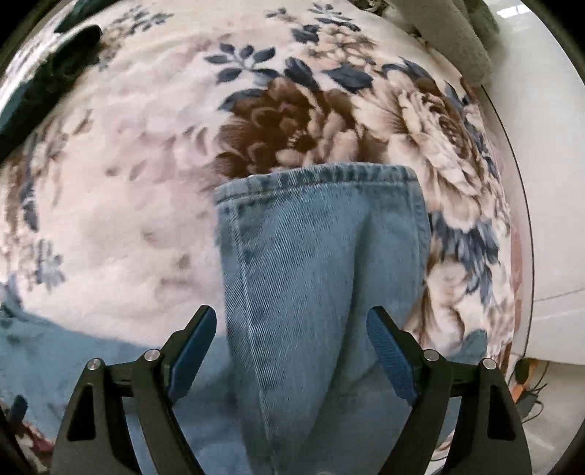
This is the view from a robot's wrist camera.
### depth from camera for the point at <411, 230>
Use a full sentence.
From the viewpoint of this photo, the point at <411, 230> is 14.4cm away.

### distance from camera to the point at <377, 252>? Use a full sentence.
From the viewpoint of this photo, the point at <377, 252> is 13.9cm away.

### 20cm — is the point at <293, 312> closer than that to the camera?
Yep

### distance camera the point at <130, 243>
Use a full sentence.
The distance from the camera to the point at <130, 243> is 14.0cm.

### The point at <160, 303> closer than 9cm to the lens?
Nope

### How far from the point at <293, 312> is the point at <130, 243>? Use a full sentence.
The Euclidean distance from the point at <130, 243> to the point at <293, 312> measures 13.1cm.

